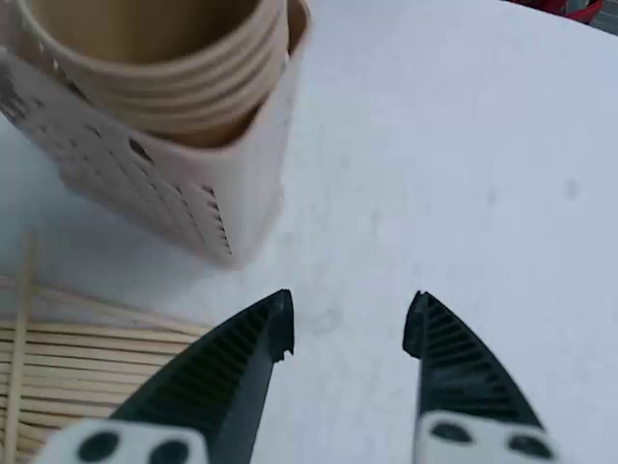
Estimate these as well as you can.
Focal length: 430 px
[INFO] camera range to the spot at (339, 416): 10.6 in.
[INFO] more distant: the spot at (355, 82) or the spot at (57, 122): The spot at (355, 82).
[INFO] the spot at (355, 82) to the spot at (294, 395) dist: 9.2 in.
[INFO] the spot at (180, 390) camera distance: 3.4 in.
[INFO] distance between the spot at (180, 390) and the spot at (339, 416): 8.0 in.
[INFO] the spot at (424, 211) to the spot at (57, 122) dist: 9.1 in.
